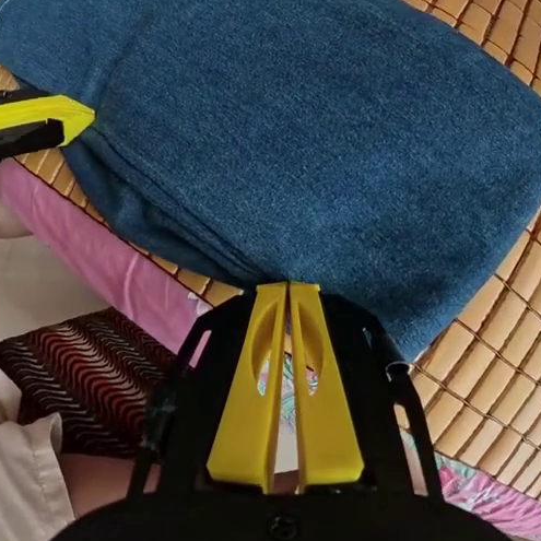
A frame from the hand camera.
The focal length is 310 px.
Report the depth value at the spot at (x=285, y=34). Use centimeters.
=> 17.1cm
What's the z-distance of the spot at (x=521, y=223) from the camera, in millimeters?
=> 153mm
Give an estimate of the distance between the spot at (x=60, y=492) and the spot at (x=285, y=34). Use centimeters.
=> 38.2cm
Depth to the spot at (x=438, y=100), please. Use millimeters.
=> 156mm
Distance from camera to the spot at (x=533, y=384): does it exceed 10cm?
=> yep
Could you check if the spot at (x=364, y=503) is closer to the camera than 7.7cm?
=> yep
